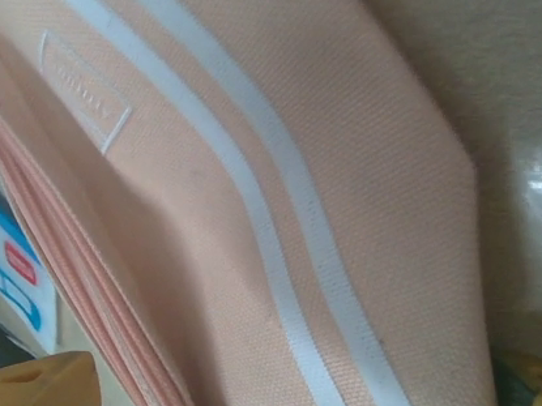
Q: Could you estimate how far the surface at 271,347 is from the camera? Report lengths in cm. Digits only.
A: 9.6
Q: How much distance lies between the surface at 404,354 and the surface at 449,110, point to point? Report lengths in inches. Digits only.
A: 1.4
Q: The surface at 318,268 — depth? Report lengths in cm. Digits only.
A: 8.2
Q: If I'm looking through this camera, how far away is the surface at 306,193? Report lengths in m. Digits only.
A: 0.079
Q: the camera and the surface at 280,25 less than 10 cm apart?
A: yep
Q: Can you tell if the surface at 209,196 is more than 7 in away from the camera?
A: nope
